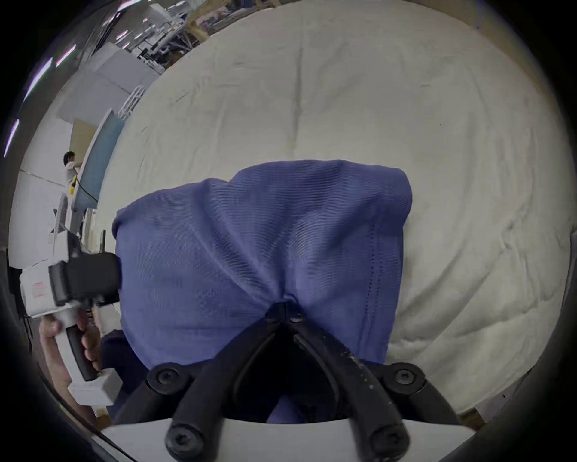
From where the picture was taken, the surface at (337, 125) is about 11 cm away.
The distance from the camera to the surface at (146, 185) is 20 cm.
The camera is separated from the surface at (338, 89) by 11 cm.
